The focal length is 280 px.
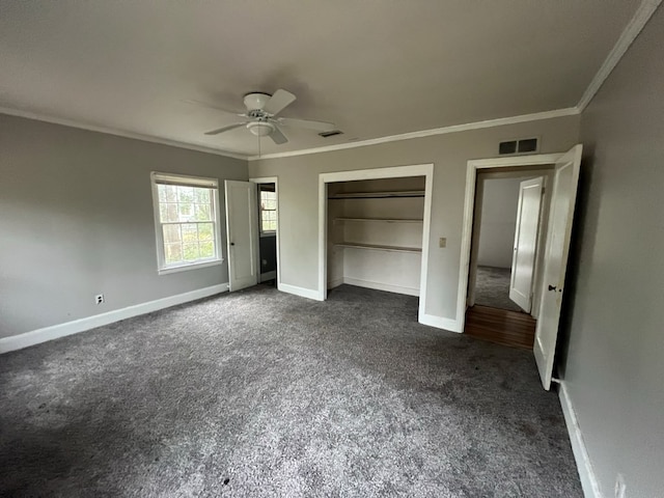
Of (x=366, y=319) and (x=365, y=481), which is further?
(x=366, y=319)

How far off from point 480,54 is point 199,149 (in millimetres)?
4121

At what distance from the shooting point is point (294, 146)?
14.3 ft

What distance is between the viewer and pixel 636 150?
55.6 inches

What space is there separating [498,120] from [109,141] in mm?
4668

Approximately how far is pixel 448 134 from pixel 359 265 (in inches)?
118

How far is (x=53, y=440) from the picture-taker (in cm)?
185

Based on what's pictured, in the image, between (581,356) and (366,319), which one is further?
(366,319)

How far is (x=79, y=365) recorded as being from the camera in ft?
8.96

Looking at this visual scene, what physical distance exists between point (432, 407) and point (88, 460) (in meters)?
2.33

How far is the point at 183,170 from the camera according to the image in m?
4.34

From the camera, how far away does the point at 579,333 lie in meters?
2.04

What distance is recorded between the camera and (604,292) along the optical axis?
1657 millimetres

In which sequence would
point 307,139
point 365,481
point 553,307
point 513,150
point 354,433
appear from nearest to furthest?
point 365,481 → point 354,433 → point 553,307 → point 513,150 → point 307,139

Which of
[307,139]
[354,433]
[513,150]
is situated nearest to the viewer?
[354,433]

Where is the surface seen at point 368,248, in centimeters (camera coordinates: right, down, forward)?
(69, -1, 525)

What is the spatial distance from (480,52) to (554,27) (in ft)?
1.22

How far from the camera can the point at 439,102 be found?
2.59 m

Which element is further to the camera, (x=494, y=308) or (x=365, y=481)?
(x=494, y=308)

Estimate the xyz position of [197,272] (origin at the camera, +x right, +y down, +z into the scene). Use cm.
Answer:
(-226, 39, 470)

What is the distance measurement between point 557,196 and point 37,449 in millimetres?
4481

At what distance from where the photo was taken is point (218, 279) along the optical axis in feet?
16.5

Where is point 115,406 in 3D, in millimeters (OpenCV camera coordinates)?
(-1685, 1224, 2174)
